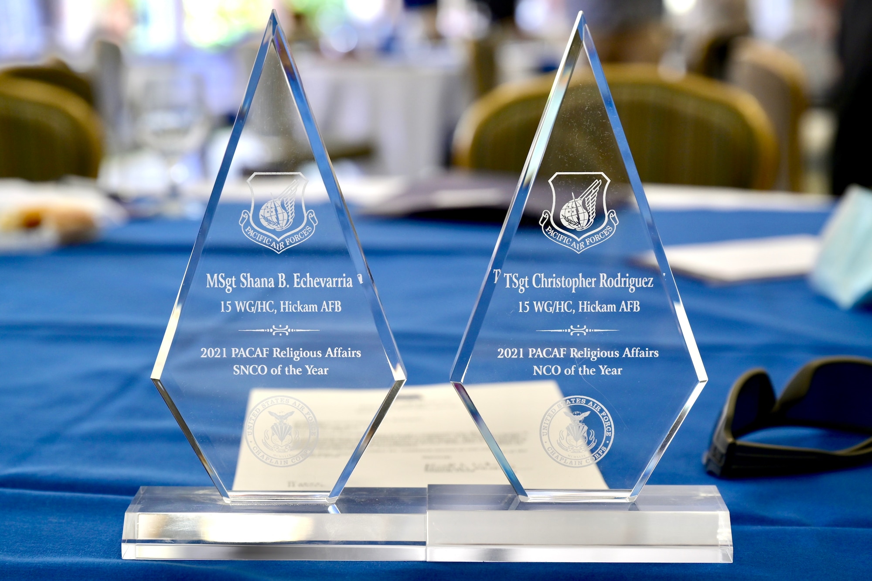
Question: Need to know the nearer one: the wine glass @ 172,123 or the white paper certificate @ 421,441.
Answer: white paper certificate

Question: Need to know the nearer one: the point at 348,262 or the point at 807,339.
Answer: point at 348,262

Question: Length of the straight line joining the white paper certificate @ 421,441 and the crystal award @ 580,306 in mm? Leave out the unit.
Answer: 147

